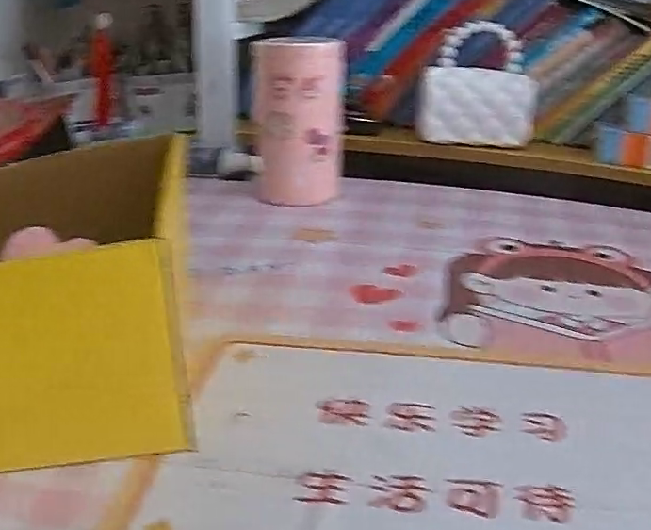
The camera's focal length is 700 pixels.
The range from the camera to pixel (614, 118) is 768 mm.
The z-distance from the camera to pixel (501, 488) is 324 mm.
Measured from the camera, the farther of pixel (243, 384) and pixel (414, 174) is pixel (414, 174).
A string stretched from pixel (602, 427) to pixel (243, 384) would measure 212 mm.
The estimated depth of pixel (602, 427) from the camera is 369 mm.
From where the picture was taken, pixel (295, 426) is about 375 mm away.
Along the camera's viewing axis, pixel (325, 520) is 309 mm out.
